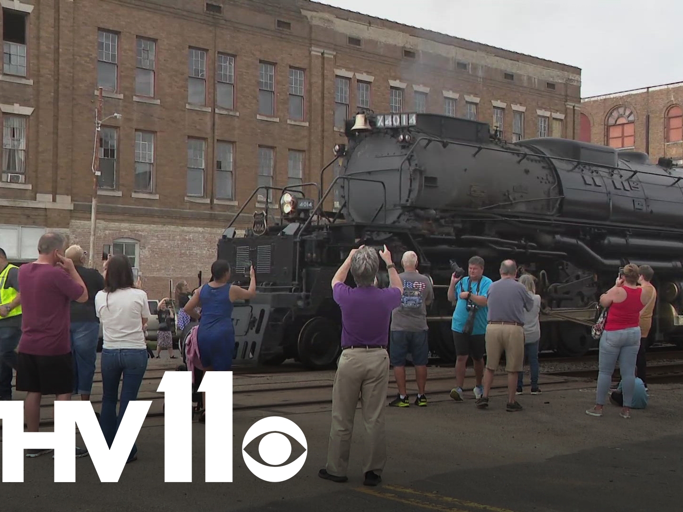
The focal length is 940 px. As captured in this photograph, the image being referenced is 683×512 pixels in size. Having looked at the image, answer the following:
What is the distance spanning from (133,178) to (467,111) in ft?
48.5

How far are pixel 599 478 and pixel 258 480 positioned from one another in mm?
2625

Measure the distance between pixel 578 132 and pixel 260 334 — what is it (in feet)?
105

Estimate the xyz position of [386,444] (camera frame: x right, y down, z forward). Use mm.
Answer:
(409, 1703, 8444)

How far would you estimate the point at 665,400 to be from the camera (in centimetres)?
1190

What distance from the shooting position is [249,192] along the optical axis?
34690mm

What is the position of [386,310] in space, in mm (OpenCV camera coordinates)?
(358, 429, 7386)

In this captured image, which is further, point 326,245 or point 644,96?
point 644,96

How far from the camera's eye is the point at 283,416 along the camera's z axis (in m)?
9.86

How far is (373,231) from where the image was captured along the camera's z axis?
15569 millimetres

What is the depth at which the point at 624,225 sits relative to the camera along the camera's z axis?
744 inches

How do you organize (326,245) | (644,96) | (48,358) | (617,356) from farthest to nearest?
(644,96)
(326,245)
(617,356)
(48,358)

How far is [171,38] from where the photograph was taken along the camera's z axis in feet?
106

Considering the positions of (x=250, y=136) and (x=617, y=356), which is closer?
(x=617, y=356)

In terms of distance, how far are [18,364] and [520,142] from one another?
13390 mm

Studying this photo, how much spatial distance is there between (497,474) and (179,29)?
27775 mm

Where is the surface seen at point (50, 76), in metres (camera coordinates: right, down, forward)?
(-9.10, -5.63, 29.68)

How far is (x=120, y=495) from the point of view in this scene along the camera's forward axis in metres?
6.43

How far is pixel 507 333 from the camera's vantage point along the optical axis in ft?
34.8

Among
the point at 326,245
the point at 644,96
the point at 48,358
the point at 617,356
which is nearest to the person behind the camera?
the point at 48,358

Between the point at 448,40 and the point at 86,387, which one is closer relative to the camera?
the point at 86,387

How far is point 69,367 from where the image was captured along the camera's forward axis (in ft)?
25.5

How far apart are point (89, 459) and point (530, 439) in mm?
4023
